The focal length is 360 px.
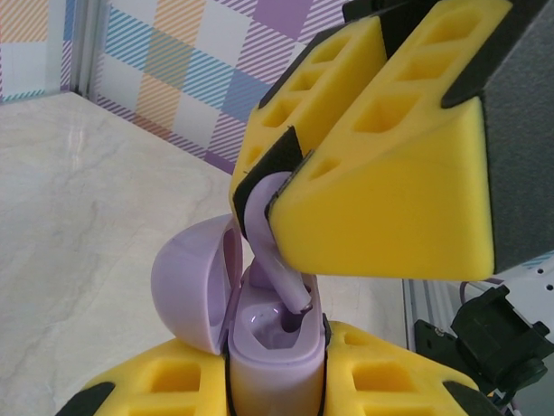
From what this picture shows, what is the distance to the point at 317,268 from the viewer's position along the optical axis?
6.8cm

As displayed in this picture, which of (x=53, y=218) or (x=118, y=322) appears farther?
(x=53, y=218)

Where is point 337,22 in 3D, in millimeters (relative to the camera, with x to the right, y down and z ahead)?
(100, -307, 585)

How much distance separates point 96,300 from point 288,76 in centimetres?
33.6

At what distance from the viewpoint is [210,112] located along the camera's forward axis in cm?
70.9

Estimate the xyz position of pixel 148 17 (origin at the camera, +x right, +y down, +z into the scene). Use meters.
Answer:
(-0.240, -0.356, 0.660)

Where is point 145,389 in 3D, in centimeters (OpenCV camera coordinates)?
(-2.5, 3.4, 6.6)

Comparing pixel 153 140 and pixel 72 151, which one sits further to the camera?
pixel 153 140

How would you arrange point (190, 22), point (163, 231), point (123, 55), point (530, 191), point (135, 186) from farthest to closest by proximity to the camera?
point (123, 55), point (190, 22), point (135, 186), point (163, 231), point (530, 191)

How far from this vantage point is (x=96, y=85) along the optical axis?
2.432 ft

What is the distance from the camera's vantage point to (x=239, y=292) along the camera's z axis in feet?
0.28

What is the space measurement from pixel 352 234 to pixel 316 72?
0.05 metres

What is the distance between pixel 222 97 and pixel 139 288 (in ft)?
1.42

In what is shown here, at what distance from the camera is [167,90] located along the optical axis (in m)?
0.71

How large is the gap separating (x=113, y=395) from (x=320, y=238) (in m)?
0.04

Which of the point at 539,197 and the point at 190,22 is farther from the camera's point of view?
the point at 190,22

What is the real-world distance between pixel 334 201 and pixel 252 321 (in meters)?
0.03

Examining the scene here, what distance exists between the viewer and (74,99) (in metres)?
0.66

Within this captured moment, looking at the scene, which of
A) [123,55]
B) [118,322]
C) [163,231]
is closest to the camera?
[118,322]

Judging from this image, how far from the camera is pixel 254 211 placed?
2.82 inches

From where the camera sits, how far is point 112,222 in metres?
0.45

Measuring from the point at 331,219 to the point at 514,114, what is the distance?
3.3 centimetres

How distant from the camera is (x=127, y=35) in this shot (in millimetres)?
683
